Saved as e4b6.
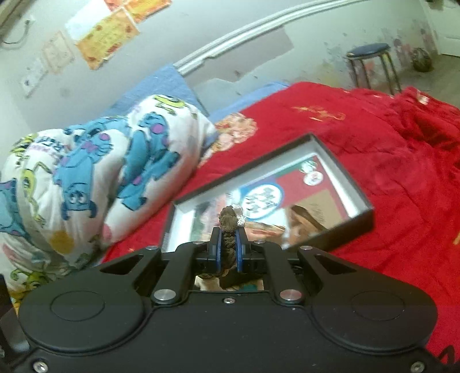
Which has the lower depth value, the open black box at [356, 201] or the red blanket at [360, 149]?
the open black box
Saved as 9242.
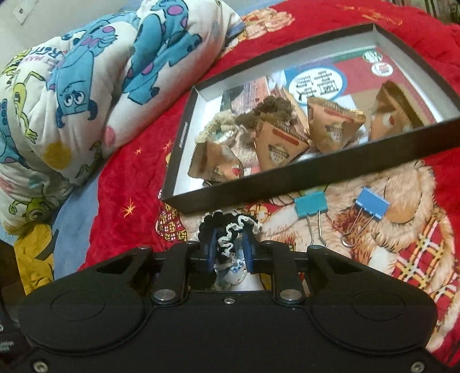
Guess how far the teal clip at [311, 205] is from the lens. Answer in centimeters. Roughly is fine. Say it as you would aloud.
seventeen centimetres
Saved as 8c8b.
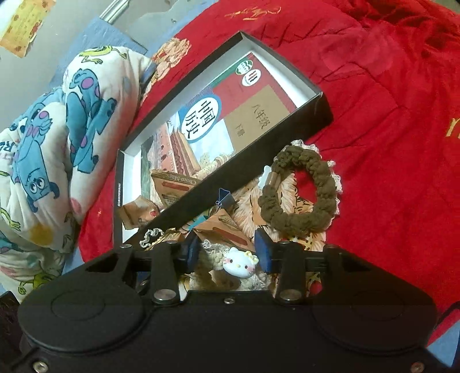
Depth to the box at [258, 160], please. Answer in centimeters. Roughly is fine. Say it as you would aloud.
nineteen centimetres
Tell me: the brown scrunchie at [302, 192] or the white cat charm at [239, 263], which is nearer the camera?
the white cat charm
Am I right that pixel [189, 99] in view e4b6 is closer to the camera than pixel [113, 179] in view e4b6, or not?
no
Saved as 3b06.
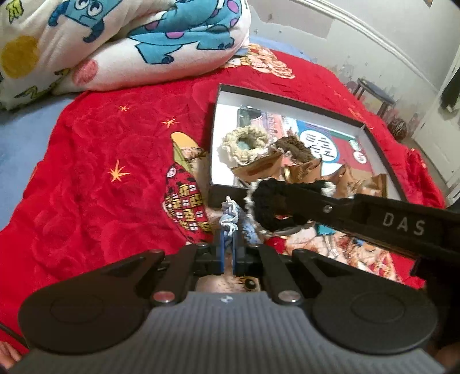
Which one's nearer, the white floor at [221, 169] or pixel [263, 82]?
the white floor at [221, 169]
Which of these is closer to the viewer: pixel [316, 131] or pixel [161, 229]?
pixel [161, 229]
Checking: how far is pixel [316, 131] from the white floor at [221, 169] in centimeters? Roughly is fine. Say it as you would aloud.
twenty-one centimetres
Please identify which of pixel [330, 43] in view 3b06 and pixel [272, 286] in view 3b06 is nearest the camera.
pixel [272, 286] in view 3b06
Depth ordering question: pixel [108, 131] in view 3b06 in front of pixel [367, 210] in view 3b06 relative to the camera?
no
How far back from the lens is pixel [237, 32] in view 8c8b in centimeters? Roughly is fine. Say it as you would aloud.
twenty-eight centimetres
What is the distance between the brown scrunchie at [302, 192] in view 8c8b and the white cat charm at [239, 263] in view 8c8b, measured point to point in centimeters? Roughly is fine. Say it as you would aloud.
nine centimetres
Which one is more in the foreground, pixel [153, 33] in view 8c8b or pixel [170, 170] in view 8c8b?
pixel [170, 170] in view 8c8b
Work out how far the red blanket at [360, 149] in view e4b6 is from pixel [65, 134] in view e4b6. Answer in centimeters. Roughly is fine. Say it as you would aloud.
ninety-one centimetres
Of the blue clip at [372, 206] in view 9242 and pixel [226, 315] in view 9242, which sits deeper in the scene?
the blue clip at [372, 206] in view 9242
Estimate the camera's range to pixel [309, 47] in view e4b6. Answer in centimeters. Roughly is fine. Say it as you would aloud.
one hundred fifteen centimetres
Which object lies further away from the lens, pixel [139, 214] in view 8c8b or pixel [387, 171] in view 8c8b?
pixel [139, 214] in view 8c8b
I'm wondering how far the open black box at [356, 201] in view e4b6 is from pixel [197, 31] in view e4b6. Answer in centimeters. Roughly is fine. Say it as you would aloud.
one hundred twenty-five centimetres
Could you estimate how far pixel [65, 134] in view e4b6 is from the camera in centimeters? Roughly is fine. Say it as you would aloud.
sixty-three centimetres
